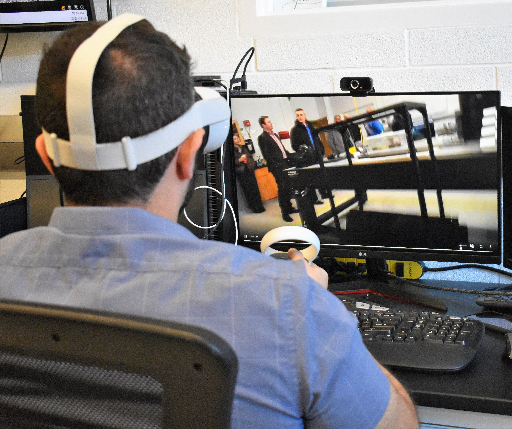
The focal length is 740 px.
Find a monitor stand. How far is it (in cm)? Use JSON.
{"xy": [388, 287], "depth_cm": 170.9}
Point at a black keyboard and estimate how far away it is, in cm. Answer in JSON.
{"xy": [415, 336], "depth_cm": 136.7}
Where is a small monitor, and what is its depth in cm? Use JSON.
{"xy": [374, 173], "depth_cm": 162.3}
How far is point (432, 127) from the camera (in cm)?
156.7
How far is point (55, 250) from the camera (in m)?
1.081
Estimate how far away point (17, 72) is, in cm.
207.0
